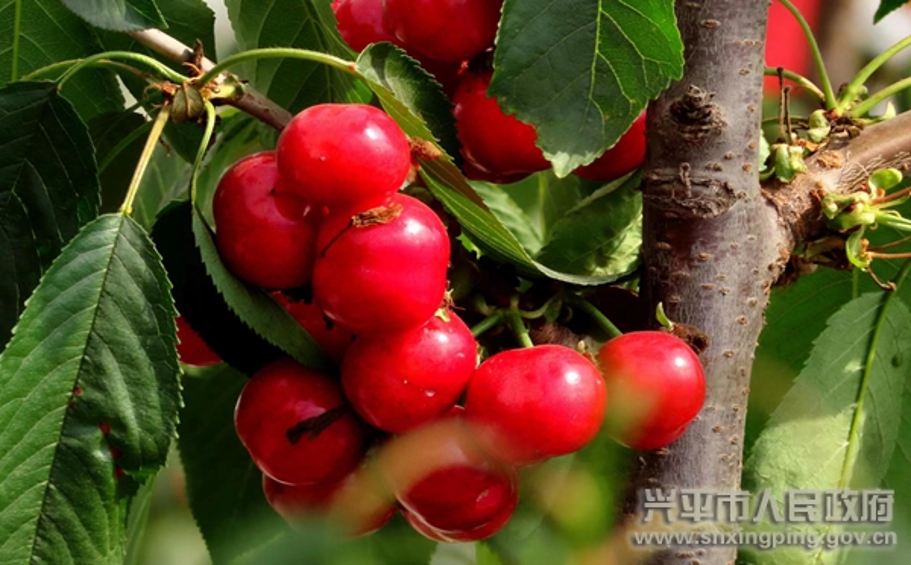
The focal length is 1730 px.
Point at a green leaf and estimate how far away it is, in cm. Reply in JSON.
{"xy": [205, 295], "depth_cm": 30.4}
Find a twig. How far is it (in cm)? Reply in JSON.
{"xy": [185, 55], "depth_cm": 31.0}
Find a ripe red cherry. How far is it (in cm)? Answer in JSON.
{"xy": [383, 269], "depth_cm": 27.7}
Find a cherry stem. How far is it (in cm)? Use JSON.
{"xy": [278, 55], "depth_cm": 29.7}
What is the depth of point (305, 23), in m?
0.330
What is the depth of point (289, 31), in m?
0.332
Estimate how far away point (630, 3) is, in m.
0.293
